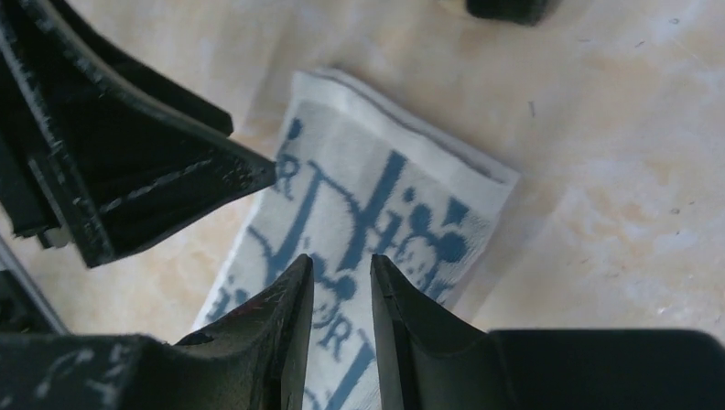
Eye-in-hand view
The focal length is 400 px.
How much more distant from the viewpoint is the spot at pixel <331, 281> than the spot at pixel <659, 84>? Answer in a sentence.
The additional distance from the camera to the spot at pixel <331, 281>, beyond the spot at pixel <659, 84>, is 0.056 meters.
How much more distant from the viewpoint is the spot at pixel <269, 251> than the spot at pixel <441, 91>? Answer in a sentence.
The additional distance from the camera to the spot at pixel <269, 251>, beyond the spot at pixel <441, 91>, is 0.036 meters.
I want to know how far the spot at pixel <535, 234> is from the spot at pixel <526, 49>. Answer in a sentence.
The direct distance between the spot at pixel <535, 234> and the spot at pixel <526, 49> works out to 0.080 meters.
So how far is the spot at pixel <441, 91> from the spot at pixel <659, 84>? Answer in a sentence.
As the crow flies, the spot at pixel <441, 91> to the spot at pixel <659, 84> is 0.085 meters.
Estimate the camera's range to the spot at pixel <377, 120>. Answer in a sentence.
The distance from the camera to the spot at pixel <377, 120> comes out to 0.192 meters.
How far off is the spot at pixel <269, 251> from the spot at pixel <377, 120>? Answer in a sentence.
In the real scene, the spot at pixel <377, 120> and the spot at pixel <269, 251> are separated by 0.098 meters, point to point.
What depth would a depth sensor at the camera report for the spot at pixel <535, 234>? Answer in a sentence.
The camera sees the spot at pixel <535, 234> at a depth of 0.174 meters.
